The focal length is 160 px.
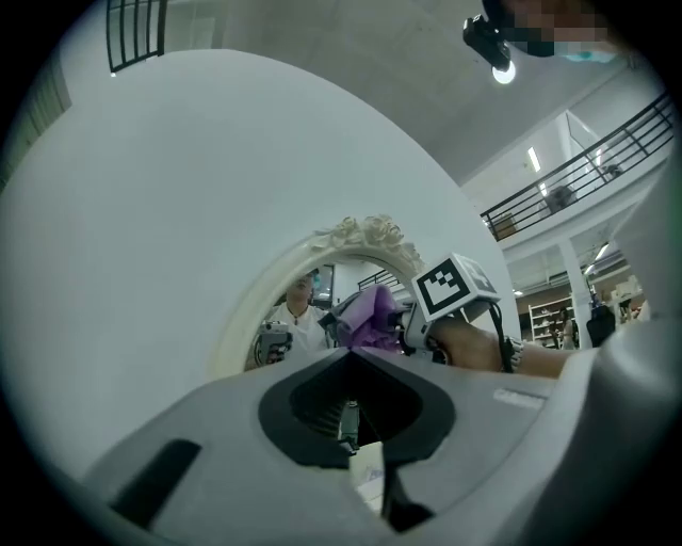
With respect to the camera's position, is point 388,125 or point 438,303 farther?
point 388,125

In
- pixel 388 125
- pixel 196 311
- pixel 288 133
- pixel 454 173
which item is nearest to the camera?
pixel 196 311

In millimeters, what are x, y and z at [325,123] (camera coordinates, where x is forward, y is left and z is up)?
(454, 67, 530)

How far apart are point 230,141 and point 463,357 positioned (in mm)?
573

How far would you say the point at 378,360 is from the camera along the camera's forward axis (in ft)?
0.277

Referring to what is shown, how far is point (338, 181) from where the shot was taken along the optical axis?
35.8 centimetres

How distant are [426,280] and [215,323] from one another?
277 millimetres

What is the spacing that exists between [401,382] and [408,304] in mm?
174

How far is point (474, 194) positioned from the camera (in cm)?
353.8

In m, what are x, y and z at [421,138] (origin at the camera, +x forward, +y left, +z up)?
(3.028, -1.869, 3.235)

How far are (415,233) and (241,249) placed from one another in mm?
425

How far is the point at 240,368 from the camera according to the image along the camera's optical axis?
0.177 metres

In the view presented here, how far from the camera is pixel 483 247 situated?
823 mm

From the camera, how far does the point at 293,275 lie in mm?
240

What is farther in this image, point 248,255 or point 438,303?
point 248,255

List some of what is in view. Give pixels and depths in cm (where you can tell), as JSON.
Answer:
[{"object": "cloth", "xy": [373, 317], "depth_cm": 28.2}, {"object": "mirror", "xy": [321, 293]}]

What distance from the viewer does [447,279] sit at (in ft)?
0.547

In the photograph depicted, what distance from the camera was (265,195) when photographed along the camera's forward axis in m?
0.259
